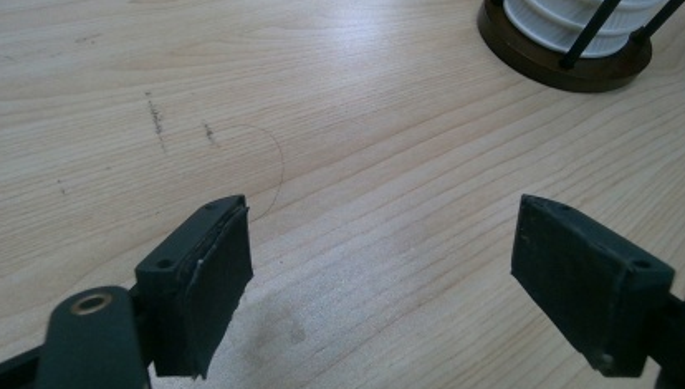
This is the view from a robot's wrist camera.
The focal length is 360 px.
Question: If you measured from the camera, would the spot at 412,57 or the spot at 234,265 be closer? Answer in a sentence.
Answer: Comparing how far the spot at 412,57 and the spot at 234,265 are from the camera, the nearer is the spot at 234,265.

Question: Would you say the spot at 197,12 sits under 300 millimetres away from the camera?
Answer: yes

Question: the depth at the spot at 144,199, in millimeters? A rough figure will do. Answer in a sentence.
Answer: The spot at 144,199 appears at a camera distance of 151 millimetres.

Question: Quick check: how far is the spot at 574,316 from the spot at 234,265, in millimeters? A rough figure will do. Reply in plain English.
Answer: Straight-line distance, the spot at 574,316 to the spot at 234,265: 77 millimetres.

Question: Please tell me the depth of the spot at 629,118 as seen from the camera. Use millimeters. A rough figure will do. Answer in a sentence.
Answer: The spot at 629,118 sits 203 millimetres from the camera.

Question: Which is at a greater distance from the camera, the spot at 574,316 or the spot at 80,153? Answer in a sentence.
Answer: Comparing how far the spot at 574,316 and the spot at 80,153 are from the camera, the farther is the spot at 80,153.

